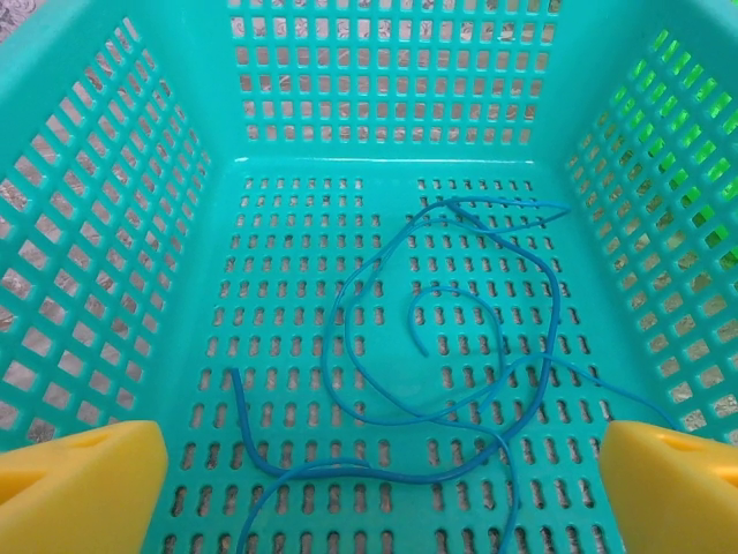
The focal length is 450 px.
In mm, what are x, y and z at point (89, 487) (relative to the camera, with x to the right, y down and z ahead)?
(-46, 34, 72)

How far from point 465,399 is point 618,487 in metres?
0.089

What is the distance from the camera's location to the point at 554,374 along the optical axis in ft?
0.621

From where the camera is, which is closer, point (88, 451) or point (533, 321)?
point (88, 451)

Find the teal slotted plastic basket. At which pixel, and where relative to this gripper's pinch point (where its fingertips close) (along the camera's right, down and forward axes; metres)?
(104, 231), offset (-0.100, -0.052, 0.071)

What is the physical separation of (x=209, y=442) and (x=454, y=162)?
0.658 ft

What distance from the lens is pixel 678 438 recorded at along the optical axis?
0.264 feet

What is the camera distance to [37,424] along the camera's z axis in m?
0.134

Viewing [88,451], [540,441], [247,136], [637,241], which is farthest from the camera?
[247,136]

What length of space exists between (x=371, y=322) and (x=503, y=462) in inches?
3.03

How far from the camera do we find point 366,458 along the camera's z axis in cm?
16.5

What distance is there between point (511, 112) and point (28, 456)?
10.23 inches

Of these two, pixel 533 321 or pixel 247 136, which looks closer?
pixel 533 321

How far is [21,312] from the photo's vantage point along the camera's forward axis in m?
0.125

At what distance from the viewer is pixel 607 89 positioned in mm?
218

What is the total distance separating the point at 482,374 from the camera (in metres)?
0.187

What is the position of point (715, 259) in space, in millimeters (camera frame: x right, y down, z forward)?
(119, -6, 156)

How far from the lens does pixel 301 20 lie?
0.218m
